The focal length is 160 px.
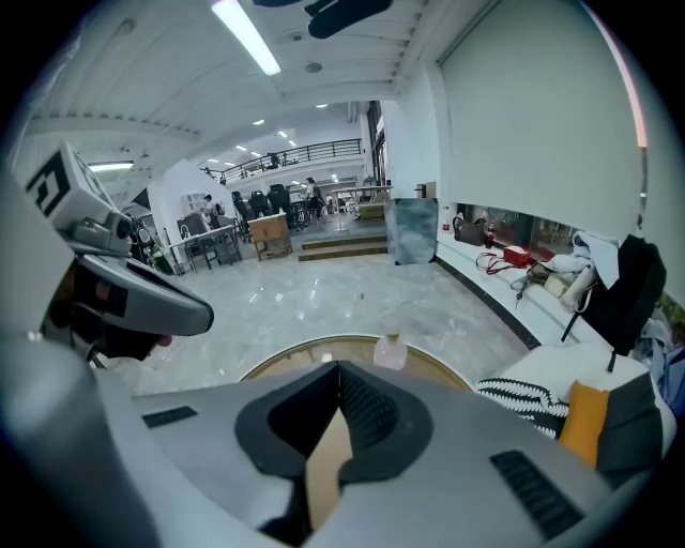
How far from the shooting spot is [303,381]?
0.259ft

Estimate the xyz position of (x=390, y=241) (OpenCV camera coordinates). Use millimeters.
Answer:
(646, -530, 2138)

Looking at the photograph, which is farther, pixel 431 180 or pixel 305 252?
pixel 305 252

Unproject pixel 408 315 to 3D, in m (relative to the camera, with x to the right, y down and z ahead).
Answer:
(0.480, 0.259, 1.130)

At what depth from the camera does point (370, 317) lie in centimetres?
116.2

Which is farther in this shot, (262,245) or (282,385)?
(262,245)

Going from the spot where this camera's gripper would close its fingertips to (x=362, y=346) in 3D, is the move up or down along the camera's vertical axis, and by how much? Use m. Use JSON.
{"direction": "down", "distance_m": 0.132}

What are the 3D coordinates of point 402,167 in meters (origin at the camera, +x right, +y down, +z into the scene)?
(1.036, -1.945, 2.378)

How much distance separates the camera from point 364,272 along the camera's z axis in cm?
187.1

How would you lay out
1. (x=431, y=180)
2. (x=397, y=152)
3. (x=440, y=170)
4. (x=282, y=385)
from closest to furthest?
(x=282, y=385), (x=440, y=170), (x=431, y=180), (x=397, y=152)

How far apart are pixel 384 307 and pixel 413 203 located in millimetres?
1209

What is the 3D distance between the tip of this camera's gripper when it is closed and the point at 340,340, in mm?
363

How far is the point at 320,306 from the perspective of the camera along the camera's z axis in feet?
4.445

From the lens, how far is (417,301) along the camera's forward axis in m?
1.260

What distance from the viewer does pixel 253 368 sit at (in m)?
0.370

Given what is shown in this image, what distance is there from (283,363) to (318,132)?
5.174 metres

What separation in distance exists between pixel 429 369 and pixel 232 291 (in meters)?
2.184

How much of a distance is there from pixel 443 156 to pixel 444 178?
0.243 m

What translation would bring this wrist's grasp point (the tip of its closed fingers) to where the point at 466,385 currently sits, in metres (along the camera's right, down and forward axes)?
(0.275, 0.178, 0.159)

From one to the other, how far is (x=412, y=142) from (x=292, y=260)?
8.499 feet

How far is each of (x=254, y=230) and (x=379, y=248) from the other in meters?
2.123

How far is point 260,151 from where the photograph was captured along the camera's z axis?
3622 mm

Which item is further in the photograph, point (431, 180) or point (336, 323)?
point (431, 180)

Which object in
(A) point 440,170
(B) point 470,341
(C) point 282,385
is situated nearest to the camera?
(C) point 282,385

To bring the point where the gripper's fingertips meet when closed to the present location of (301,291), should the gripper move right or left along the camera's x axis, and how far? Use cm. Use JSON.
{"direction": "left", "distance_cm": 41.8}

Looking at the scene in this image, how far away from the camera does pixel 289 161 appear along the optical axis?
392.8 centimetres

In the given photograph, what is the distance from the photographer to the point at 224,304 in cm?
155.8
